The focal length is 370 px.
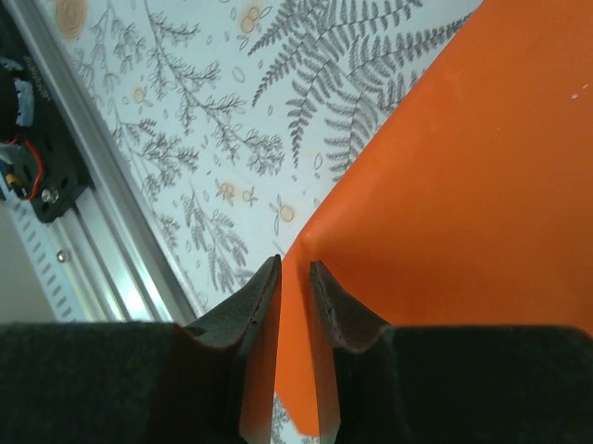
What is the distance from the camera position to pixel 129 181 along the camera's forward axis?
0.258 metres

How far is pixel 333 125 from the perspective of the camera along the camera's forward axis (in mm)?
182

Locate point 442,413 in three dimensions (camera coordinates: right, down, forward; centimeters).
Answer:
(1.2, 1.6, 3.0)

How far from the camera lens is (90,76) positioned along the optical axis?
0.265 meters

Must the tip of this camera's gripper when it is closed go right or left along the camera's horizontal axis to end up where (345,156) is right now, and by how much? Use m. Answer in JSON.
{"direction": "right", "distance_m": 0.025}

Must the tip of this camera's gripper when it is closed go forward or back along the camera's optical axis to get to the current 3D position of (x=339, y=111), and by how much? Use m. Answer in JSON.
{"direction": "forward", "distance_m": 0.031}

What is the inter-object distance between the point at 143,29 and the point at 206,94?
7.0cm

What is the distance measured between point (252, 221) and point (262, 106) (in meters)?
0.065

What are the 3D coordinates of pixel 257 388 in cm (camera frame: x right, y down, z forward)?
(-0.8, 3.2, 6.9)

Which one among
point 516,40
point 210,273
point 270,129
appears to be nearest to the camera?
point 516,40

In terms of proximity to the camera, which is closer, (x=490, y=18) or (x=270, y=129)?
(x=490, y=18)

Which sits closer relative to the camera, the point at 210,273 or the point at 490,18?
the point at 490,18

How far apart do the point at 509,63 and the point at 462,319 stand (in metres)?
0.096

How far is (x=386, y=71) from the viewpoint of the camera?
16.7 centimetres

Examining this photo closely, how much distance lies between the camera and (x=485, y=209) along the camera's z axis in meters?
0.136

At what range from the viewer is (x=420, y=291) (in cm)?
14.7

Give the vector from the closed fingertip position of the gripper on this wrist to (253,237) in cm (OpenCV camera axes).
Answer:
(-2.4, -0.9, 6.3)

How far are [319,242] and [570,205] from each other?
92 millimetres

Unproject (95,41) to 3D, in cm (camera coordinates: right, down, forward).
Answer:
(-14.5, -12.9, 25.8)

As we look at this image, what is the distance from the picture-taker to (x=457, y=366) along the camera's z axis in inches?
1.26

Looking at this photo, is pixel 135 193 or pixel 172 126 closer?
pixel 172 126

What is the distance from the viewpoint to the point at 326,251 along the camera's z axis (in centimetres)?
15.6

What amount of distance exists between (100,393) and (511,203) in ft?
0.462

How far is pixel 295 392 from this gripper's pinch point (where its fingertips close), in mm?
58

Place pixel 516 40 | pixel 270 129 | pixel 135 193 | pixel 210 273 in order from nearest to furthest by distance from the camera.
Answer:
pixel 516 40 → pixel 270 129 → pixel 210 273 → pixel 135 193

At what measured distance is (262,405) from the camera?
0.260 feet

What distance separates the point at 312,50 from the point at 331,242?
100 mm
